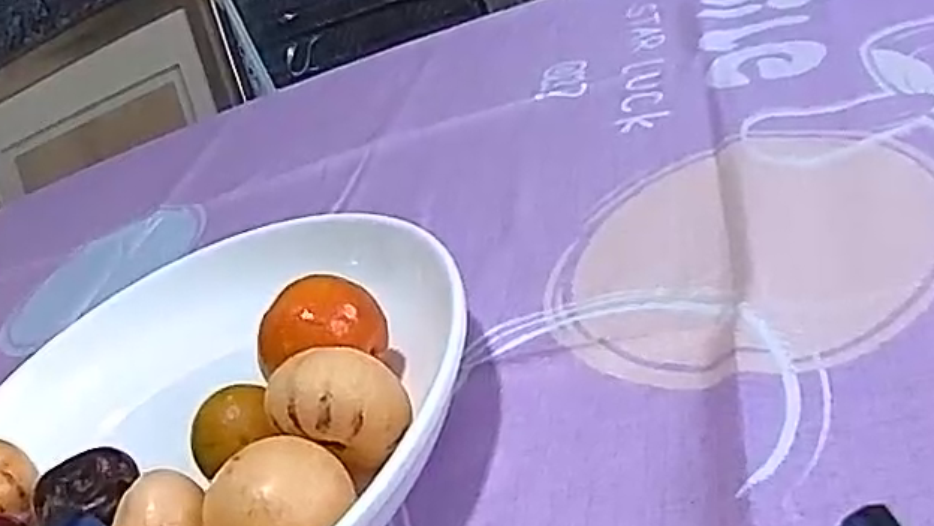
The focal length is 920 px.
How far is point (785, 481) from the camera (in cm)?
23.9
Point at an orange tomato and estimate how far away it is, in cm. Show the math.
Pixel: (321, 312)
Endpoints: (259, 330), (380, 307)
Size in pixels = √((380 − 259)² + (330 − 307)²) = 123 px
Real size ≈ 4.3 cm
Distance from the camera = focal length × real size ÷ size in pixels = 920 × 4.3 ÷ 123 = 32.2 cm
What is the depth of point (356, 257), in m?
0.394
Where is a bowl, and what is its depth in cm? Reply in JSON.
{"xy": [129, 372], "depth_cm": 41.5}
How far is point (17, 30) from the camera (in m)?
1.603
